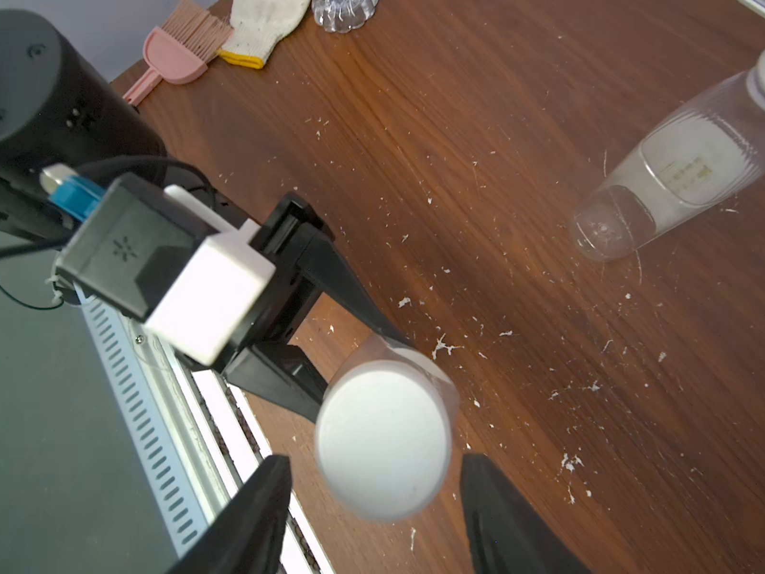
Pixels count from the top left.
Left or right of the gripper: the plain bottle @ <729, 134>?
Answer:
right
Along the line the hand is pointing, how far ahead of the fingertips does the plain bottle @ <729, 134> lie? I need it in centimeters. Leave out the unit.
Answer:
14
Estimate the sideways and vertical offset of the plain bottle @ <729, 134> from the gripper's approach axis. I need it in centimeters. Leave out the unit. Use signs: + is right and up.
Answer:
(20, 8)
